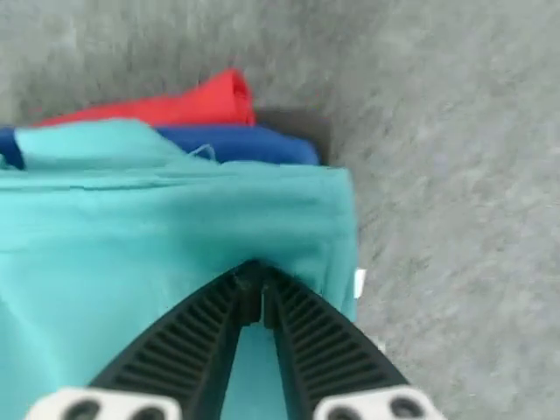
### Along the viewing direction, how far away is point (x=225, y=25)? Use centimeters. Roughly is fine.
About 19 cm from the camera.

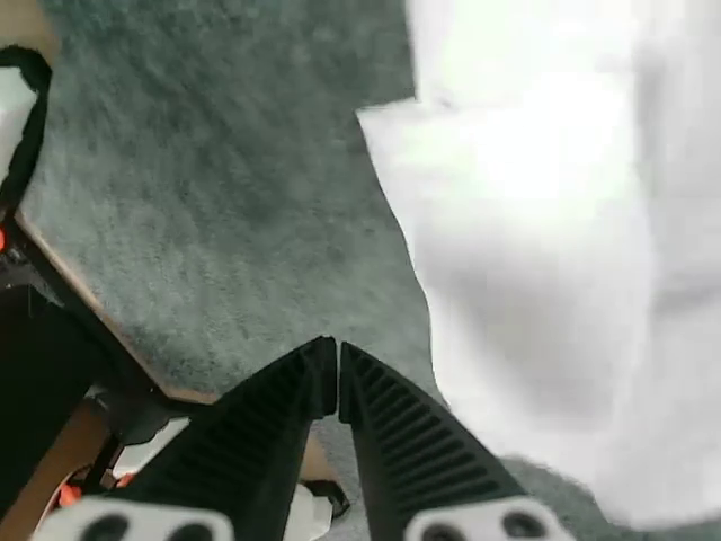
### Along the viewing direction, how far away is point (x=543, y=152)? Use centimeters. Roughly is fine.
About 15 cm from the camera.

